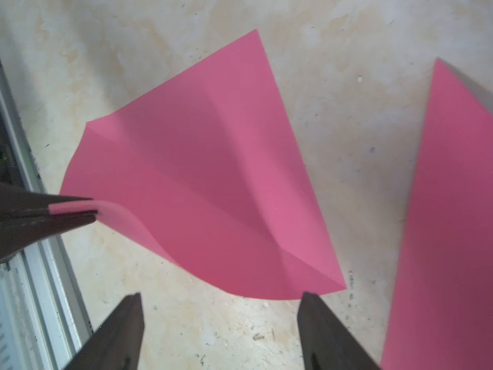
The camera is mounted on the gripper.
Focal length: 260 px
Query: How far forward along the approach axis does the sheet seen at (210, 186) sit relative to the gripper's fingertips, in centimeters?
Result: 11.3 centimeters
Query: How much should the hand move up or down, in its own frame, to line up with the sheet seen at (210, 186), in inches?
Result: down 1.2 inches
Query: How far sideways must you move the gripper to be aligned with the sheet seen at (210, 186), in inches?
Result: left 0.4 inches
